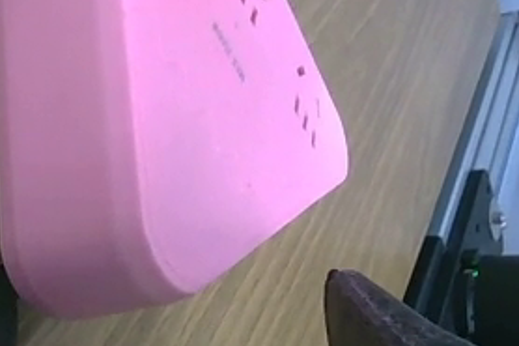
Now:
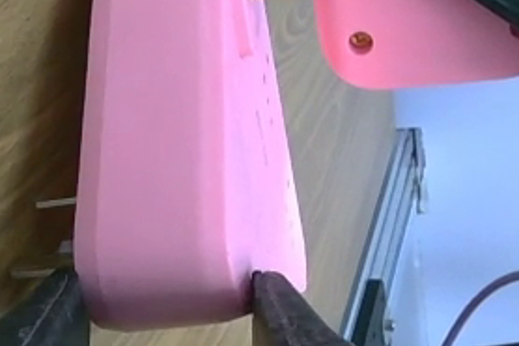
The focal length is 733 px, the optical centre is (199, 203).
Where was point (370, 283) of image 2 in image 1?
[472, 174]
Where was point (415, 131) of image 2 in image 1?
out of view
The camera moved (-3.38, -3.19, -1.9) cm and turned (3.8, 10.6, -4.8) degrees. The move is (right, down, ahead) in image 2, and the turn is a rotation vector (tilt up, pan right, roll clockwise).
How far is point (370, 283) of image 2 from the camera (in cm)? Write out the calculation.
Match in image 1: (472, 174)
Lens distortion: small
Corrected for the turn = (472, 174) rotated by (-3.8, -10.6, 4.8) degrees = (326, 239)
Shift in x = 326 - 370 = -44 px
Pixels from centre = 326 - 199 = 127 px
Depth = (focal length * move right - pixels from centre * move ahead) / shift = (733 * (-3.38) - 127 * (-1.9)) / (-44) = (-2477.54 - (-241.3)) / (-44) = -2236.24 / (-44) = 50.8 cm
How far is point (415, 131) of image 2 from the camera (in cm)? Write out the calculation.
Match in image 1: out of view, so can't triangulate
Depth by eye ≈ 68.6 cm
